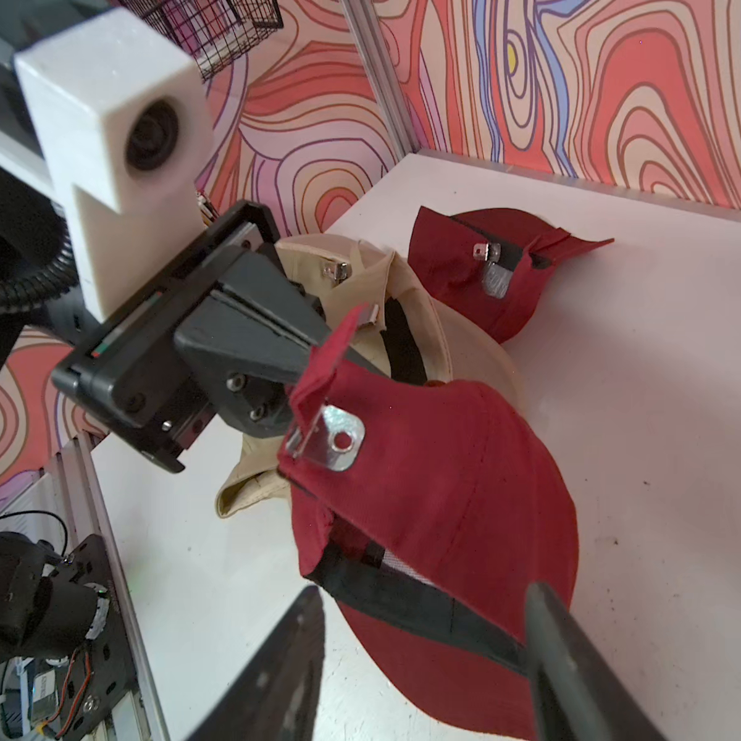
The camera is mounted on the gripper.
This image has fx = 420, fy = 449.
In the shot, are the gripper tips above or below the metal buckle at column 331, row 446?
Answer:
Below
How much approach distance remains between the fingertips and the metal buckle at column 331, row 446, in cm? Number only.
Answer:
4
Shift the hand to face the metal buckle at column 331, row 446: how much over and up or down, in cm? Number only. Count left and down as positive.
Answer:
(3, -1)
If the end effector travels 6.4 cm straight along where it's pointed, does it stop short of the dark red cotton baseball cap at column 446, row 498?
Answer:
No
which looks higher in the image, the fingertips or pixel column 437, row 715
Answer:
The fingertips
